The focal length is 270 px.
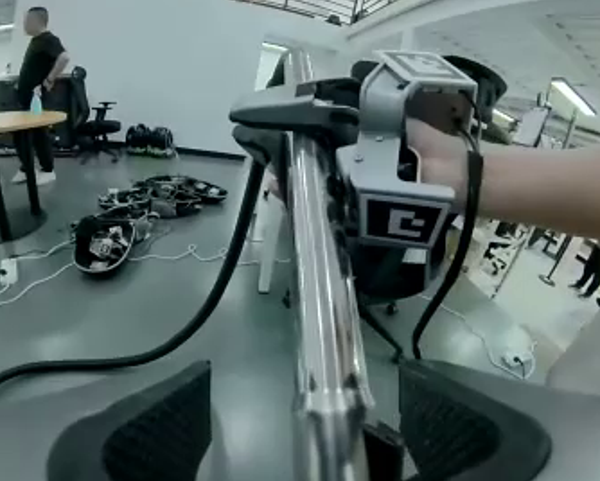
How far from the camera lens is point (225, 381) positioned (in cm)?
101.9

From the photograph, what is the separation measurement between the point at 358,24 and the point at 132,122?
14.446 ft

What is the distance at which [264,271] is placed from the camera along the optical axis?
1484 mm

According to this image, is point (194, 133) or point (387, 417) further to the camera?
point (194, 133)

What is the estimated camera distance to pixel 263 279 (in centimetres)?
150.4

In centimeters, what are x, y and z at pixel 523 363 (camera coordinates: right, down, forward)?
(136.1, 76.7, 130.5)

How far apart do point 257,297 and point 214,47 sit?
374.5 cm

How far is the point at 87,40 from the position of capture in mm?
2731

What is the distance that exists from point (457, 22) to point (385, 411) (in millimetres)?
3795

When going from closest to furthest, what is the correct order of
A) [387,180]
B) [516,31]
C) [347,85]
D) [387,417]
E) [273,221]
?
[387,180]
[347,85]
[387,417]
[273,221]
[516,31]

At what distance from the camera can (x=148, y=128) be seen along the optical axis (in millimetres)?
3515

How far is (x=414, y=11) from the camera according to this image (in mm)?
2798

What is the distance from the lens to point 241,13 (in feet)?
10.548

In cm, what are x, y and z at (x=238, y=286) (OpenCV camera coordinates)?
(-36.2, 26.8, 156.3)

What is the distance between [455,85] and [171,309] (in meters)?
1.428

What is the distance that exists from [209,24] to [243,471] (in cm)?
466.7

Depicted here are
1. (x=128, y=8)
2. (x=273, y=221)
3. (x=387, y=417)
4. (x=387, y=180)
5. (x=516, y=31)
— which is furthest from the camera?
(x=128, y=8)

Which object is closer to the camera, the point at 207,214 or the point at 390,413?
the point at 390,413

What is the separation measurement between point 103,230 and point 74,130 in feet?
8.316

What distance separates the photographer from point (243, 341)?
4.002 feet

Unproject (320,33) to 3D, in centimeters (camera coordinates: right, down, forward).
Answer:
(41.5, -433.9, 483.4)

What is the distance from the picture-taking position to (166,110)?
357.0 centimetres
